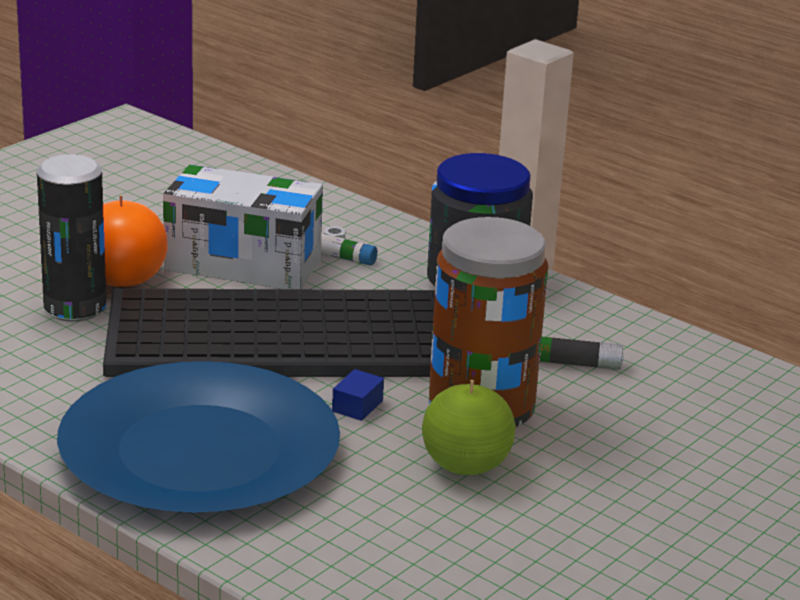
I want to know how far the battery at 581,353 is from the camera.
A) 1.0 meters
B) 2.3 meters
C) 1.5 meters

C) 1.5 meters

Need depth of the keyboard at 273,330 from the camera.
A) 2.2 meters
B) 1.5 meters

B) 1.5 meters

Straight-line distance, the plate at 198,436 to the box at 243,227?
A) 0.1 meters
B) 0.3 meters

B) 0.3 meters

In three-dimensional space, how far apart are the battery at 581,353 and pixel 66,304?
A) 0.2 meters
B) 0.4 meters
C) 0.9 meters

B) 0.4 meters

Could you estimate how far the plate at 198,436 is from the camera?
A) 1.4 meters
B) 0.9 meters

A) 1.4 meters

